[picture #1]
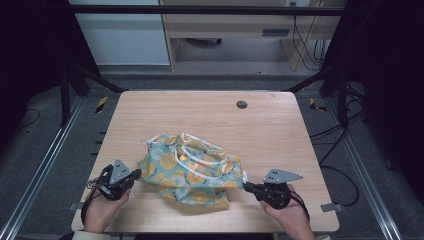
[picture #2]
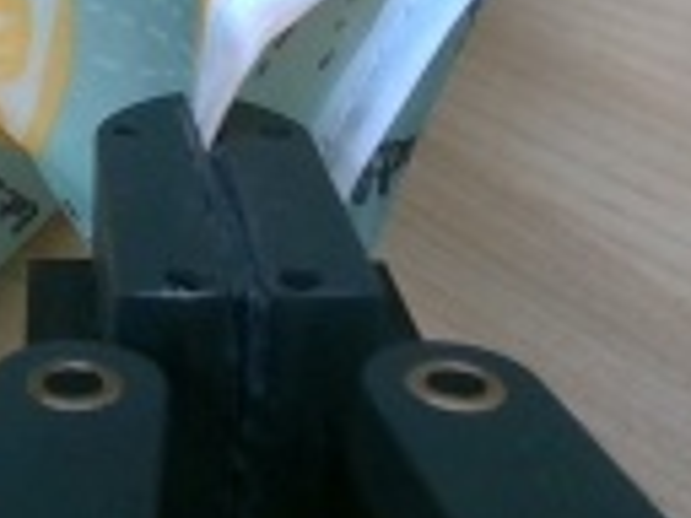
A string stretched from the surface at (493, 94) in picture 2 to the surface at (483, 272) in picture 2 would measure 4cm.
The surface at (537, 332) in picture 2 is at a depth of 18cm.
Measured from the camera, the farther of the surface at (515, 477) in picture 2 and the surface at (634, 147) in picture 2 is the surface at (634, 147) in picture 2.
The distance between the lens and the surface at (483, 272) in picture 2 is 19cm.
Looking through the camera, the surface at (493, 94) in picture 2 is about 21cm away.
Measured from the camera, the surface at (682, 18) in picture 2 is 22cm away.
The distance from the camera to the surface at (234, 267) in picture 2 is 9cm.
